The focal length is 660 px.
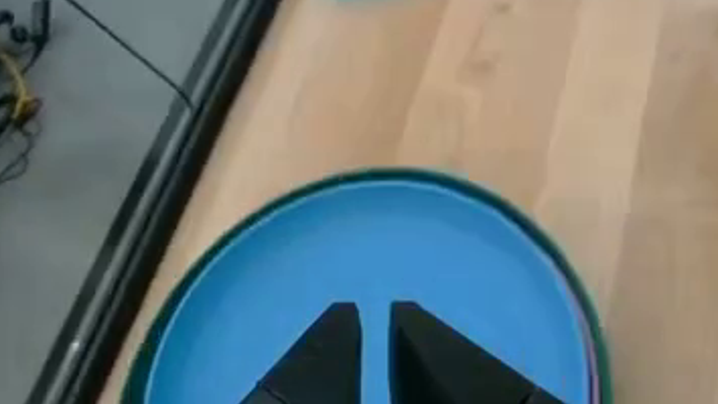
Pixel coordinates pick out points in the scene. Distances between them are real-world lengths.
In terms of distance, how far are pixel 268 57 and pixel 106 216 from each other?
1.653 meters

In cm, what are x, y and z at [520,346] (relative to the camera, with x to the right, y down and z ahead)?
(6.6, 6.0, 27.4)

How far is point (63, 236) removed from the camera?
2.050m

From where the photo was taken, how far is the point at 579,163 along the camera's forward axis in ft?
1.206

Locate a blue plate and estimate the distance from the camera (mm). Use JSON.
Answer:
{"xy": [355, 271], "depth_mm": 327}

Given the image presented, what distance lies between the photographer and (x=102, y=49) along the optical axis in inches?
101.27

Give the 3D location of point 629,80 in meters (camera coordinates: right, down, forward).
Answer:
(0.152, -0.068, 0.384)

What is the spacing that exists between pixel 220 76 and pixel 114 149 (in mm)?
1809

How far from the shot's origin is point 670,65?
0.378m

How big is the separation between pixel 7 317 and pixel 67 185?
48.7 cm

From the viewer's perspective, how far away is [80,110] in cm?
241.3

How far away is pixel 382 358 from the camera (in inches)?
12.54

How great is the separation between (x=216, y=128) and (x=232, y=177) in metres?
0.054

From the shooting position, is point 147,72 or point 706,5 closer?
point 706,5

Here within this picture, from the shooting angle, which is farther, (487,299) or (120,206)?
(120,206)

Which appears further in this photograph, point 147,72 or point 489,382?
point 147,72

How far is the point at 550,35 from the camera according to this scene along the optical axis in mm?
426

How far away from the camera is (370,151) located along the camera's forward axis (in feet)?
1.427
